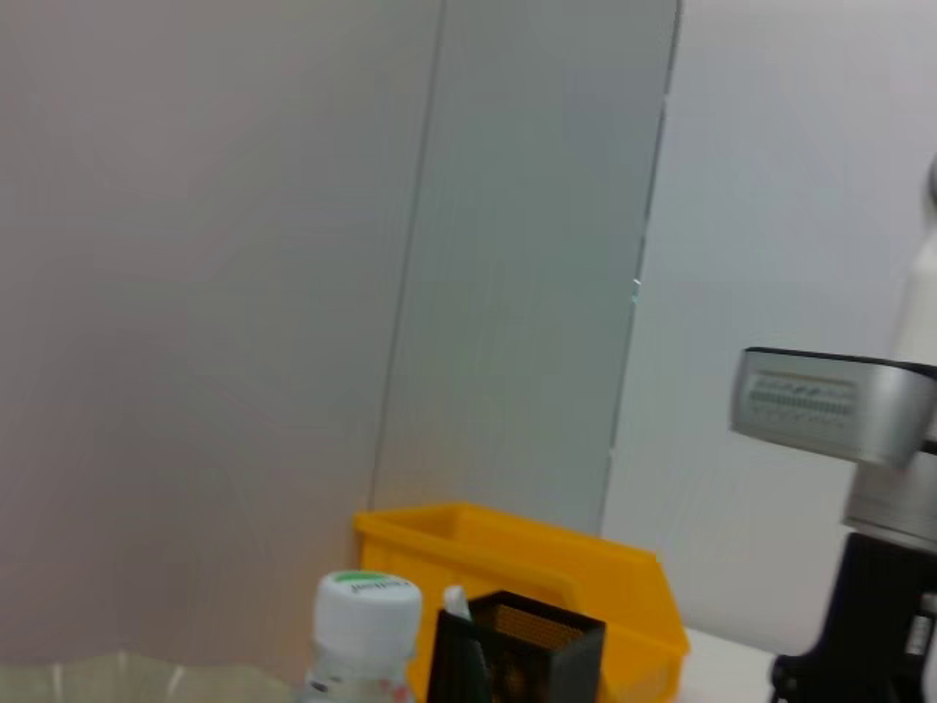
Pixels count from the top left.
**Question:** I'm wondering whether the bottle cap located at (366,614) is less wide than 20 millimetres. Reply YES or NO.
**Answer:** NO

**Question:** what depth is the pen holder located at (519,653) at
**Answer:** 469 millimetres or so.

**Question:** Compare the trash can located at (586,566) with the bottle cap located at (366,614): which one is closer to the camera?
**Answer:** Pretty sure it's the bottle cap.

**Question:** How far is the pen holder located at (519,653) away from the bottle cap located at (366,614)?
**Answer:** Straight line: 236 millimetres.

